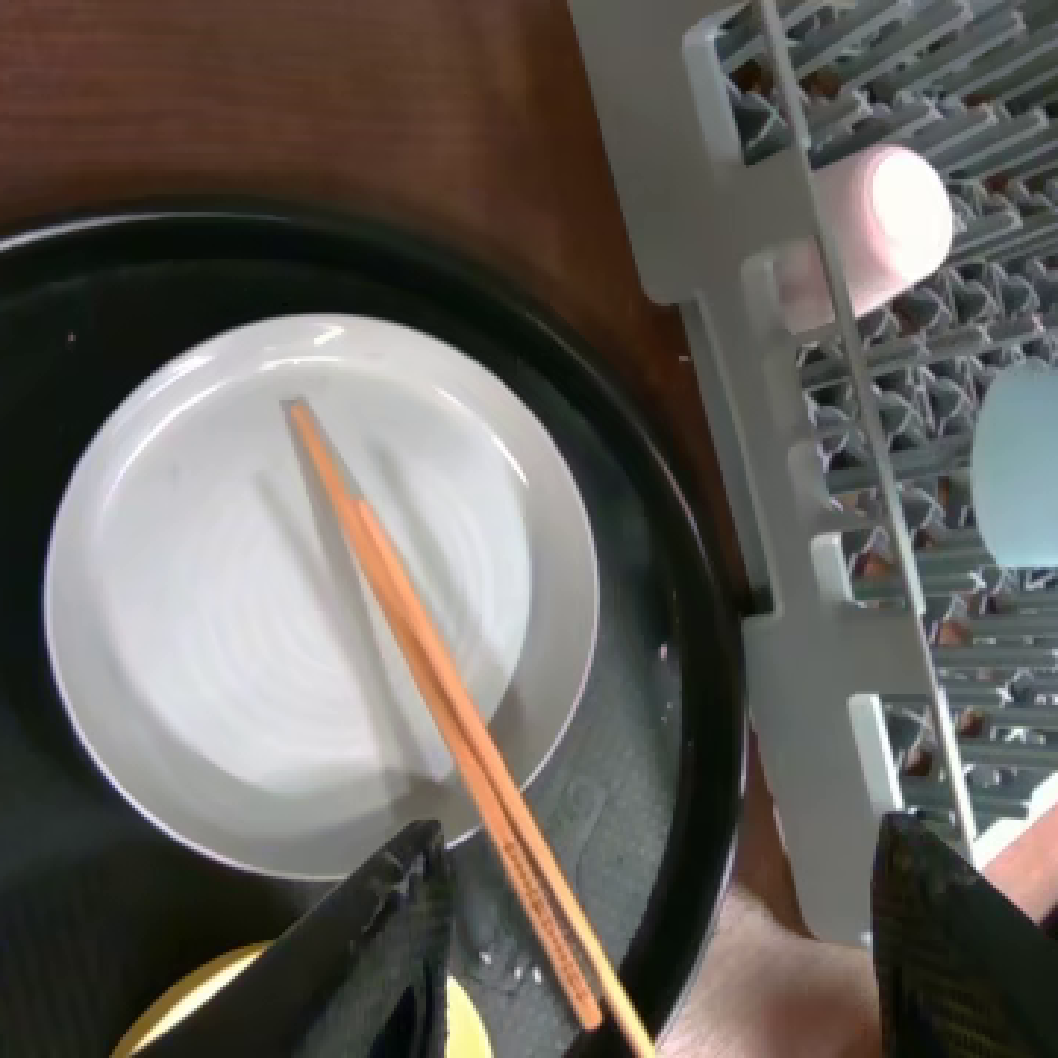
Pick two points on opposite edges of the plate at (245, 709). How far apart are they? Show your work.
Physical size ≈ 18.4 cm
Edges: (53, 672), (583, 514)
Size in pixels = √((583 − 53)² + (672 − 514)²) = 553 px
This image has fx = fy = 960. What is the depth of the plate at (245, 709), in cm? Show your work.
Depth = focal length × physical size / size in pixels = 960 × 18.4 / 553 = 31.9 cm
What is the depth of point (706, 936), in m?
0.40
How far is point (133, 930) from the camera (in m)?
0.28
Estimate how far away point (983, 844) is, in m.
0.50
